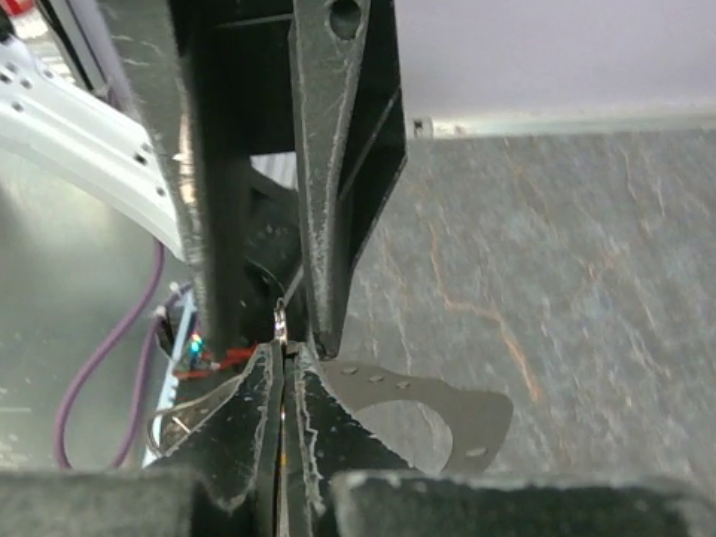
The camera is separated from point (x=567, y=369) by 506 millimeters.
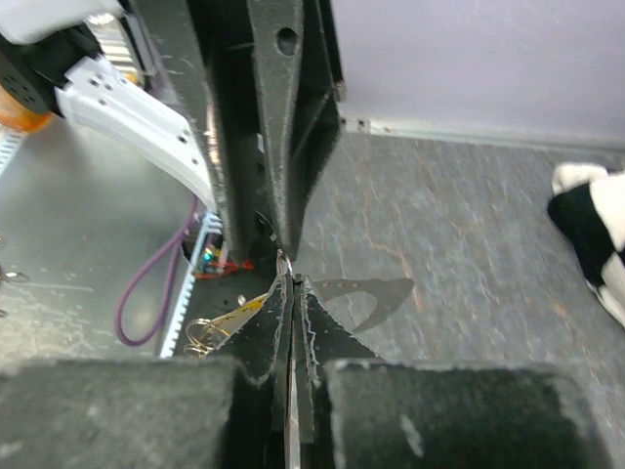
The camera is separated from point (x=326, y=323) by 99 millimeters.
